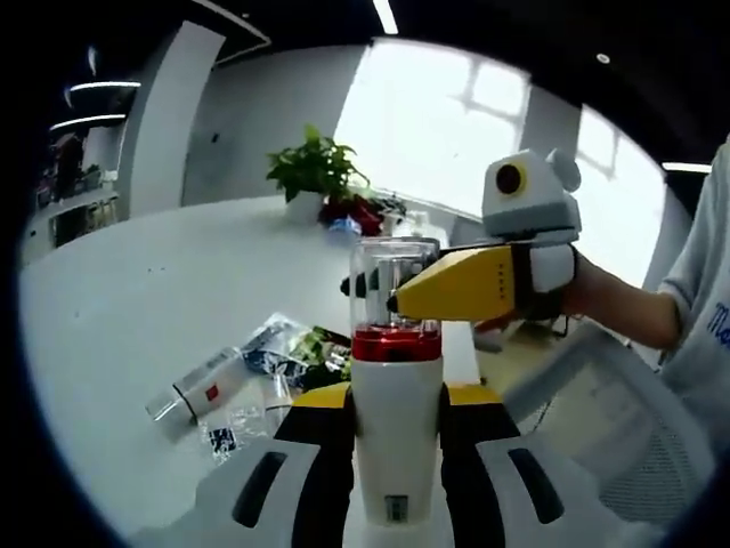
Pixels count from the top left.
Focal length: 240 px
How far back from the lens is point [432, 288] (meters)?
0.079 meters
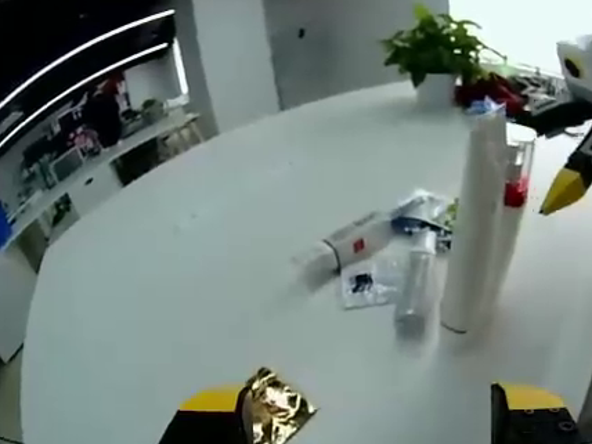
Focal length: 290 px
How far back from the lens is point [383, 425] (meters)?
0.166 meters
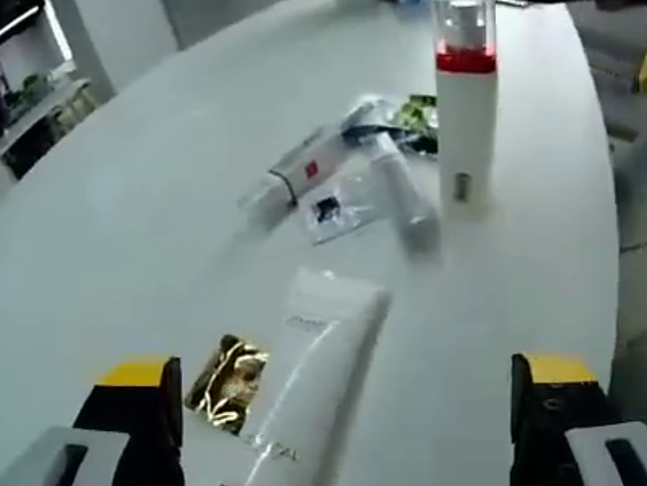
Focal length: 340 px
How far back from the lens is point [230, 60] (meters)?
0.694 meters
